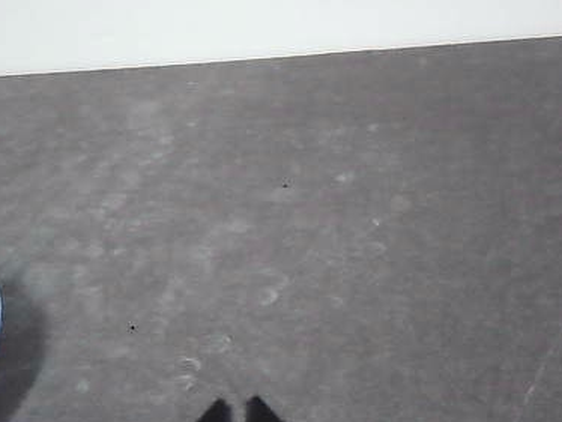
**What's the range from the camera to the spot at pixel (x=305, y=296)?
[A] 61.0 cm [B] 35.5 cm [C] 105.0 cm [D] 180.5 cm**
[B]

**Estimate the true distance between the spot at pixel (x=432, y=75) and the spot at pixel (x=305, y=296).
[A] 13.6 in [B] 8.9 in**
[A]

